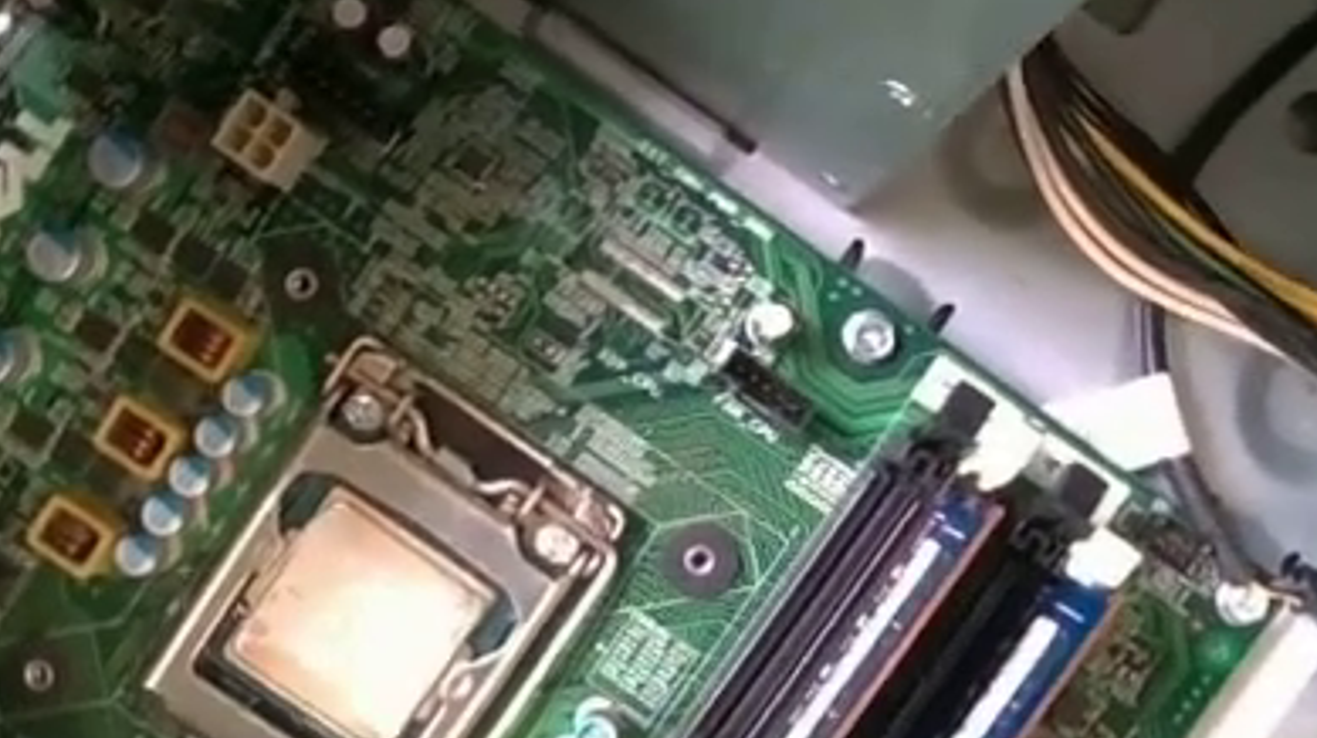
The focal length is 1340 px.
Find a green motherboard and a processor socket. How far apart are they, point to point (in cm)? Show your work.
Green motherboard: pixel (191, 211), depth ≈ 20.6 cm
Processor socket: pixel (374, 634), depth ≈ 20.6 cm
Difference in the image plane ≈ 7.1 cm
Depth difference = 20.6 - 20.6 = 0.0 cm
Total distance = √(difference in the image plane² + depth difference²) = √(7.1² + 0.0²) = 7.1 cm
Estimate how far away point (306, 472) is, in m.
0.205
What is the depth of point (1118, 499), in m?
0.211
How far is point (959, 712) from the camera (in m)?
0.190
